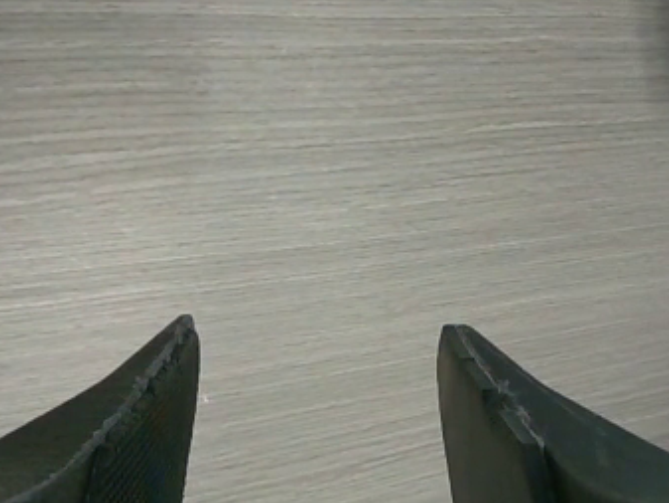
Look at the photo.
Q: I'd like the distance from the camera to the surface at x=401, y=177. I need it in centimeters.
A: 31.1
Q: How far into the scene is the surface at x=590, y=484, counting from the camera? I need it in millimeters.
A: 71
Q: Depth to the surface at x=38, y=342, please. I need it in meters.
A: 0.277
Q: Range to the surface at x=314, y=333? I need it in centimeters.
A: 32.2
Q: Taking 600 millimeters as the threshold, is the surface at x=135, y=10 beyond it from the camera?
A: Nope
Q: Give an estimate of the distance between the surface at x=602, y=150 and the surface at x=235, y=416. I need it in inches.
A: 7.8
